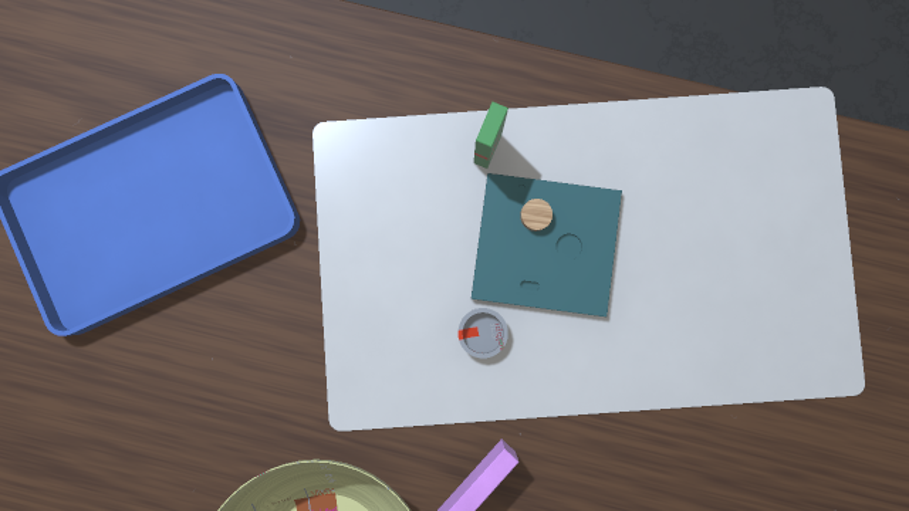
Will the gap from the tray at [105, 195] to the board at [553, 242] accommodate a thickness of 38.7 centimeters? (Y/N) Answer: N
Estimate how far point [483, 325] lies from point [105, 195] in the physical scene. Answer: ~41.2 centimeters
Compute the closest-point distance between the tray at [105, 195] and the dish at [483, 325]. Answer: ~19.2 centimeters
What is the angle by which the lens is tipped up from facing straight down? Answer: ~4 degrees
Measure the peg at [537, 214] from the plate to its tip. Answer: ~1.3 centimeters
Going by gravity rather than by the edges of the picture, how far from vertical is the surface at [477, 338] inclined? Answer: ~90 degrees
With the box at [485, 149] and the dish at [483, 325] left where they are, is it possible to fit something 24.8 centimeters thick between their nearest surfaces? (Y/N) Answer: N
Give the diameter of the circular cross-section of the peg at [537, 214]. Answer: ~3.1 centimeters
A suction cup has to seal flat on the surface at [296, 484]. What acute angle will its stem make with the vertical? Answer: ~48 degrees
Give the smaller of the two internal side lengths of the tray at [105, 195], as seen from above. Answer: ~17.2 centimeters
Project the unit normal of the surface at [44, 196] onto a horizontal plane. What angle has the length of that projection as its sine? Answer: ~0 degrees
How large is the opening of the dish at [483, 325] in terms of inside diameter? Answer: ~4.1 centimeters
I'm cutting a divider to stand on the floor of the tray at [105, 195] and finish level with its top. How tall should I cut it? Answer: ~2.1 centimeters
